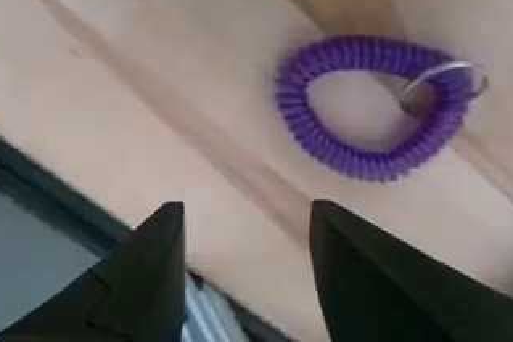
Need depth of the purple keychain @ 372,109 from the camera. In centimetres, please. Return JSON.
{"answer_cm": 15}
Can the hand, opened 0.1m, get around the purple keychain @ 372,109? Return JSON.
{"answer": true}
